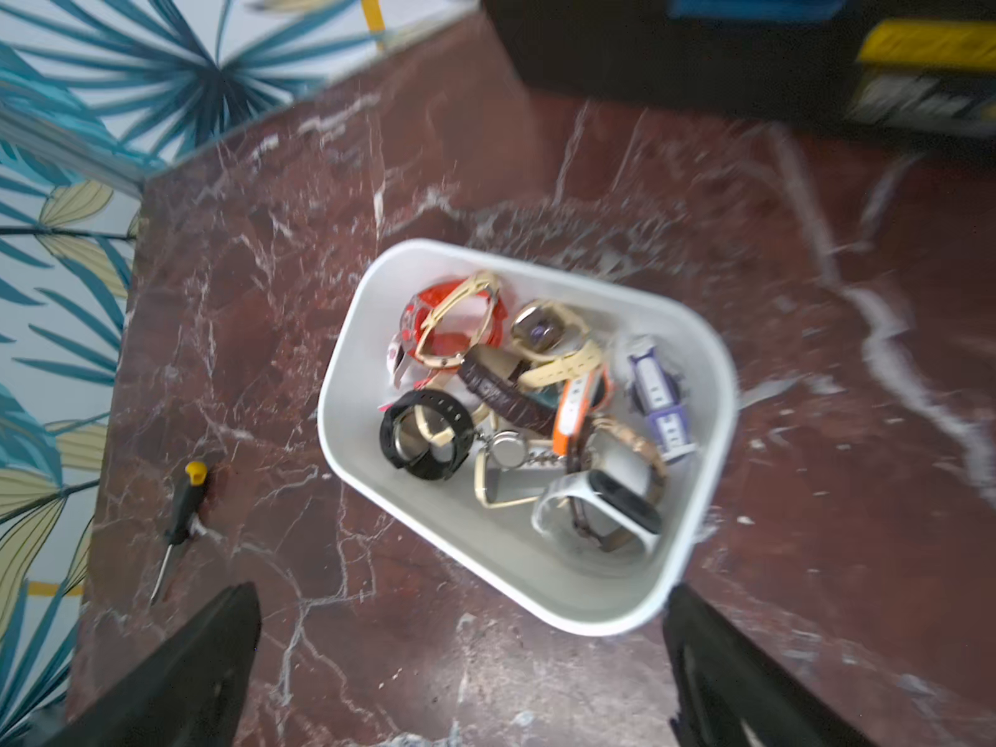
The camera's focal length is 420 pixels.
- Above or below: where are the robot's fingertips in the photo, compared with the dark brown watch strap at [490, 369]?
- below
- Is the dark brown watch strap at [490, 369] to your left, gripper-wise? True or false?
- false
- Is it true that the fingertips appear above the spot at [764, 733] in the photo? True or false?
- true
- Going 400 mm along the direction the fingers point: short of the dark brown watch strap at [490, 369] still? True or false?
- false
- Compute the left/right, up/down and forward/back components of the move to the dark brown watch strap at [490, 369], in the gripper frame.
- 22 mm right; 33 mm down; 178 mm forward
